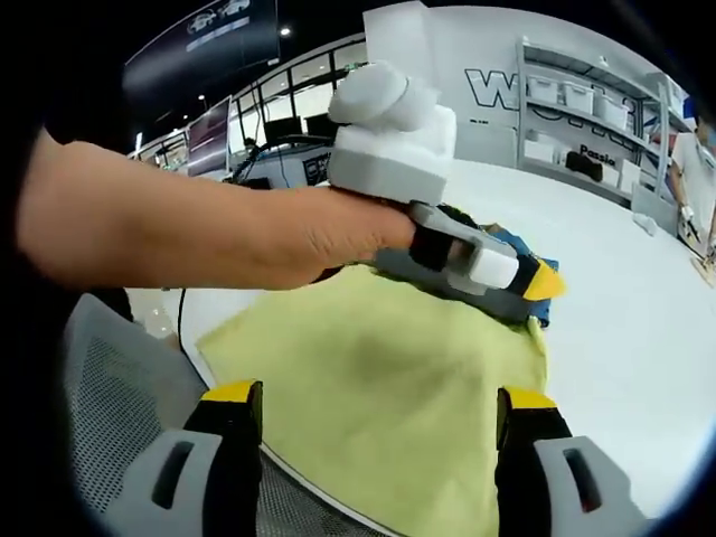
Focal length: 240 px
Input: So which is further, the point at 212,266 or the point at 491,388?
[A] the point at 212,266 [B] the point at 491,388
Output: B
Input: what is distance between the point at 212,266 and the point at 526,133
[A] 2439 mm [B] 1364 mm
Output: A
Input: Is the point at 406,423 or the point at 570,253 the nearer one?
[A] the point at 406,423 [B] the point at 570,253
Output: A
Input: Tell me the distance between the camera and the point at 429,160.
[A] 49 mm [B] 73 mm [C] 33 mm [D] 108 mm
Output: D
